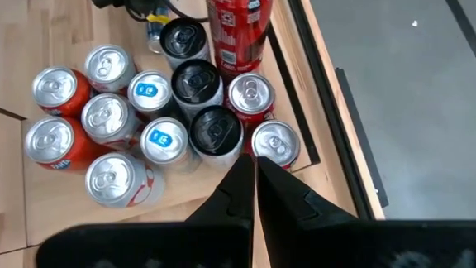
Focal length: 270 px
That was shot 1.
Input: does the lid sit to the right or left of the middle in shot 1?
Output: left
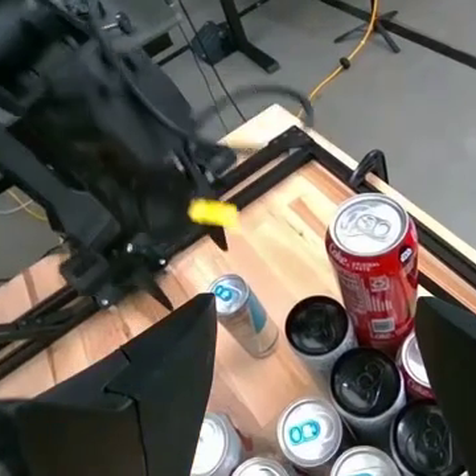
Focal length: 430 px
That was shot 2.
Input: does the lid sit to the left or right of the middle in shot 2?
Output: right
